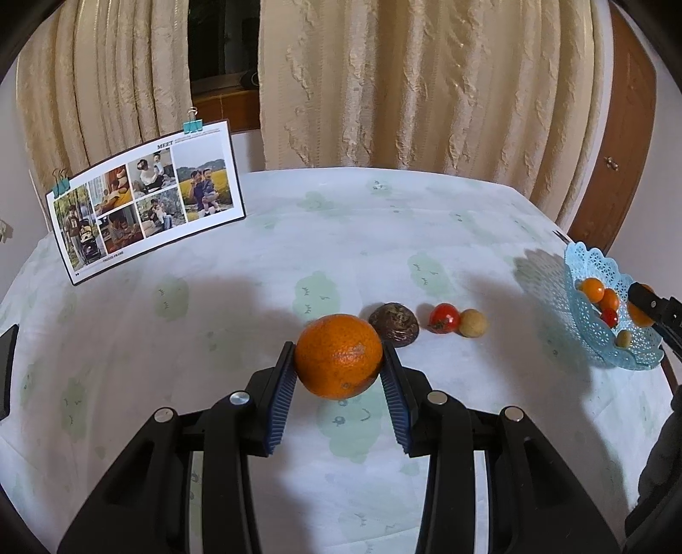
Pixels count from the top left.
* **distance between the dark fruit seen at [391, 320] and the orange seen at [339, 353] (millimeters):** 108
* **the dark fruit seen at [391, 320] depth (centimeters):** 19.8
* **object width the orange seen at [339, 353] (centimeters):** 3.5
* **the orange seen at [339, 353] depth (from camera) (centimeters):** 9.8
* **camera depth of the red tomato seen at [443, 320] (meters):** 0.201
